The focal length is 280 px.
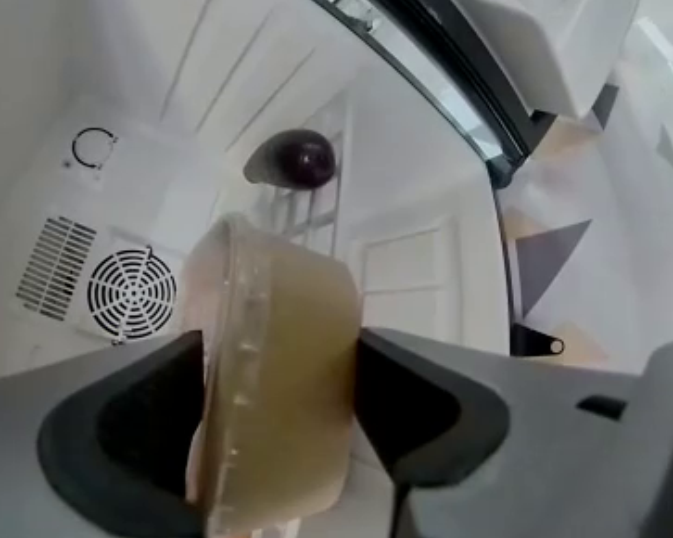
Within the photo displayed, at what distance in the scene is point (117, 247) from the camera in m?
0.207

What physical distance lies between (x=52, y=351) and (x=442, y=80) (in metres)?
0.393

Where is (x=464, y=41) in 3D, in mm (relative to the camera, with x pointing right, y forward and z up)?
(101, 156, 152)

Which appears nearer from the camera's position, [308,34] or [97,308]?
[308,34]

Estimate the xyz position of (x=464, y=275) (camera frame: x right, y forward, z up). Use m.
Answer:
(0.125, 0.279, -0.010)

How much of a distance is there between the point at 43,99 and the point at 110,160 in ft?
0.287

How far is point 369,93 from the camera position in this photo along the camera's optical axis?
19.3 cm

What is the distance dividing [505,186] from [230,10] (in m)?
0.332

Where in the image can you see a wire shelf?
[312,225]

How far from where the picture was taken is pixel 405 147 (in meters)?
0.247

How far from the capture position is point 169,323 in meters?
0.233

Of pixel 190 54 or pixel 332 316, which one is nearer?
pixel 332 316

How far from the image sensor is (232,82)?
0.182m

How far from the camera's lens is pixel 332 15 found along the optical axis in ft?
0.453

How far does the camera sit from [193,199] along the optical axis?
25.6cm

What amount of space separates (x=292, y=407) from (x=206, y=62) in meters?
0.230

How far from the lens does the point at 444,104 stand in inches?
8.36

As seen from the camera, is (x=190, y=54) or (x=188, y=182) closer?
(x=190, y=54)
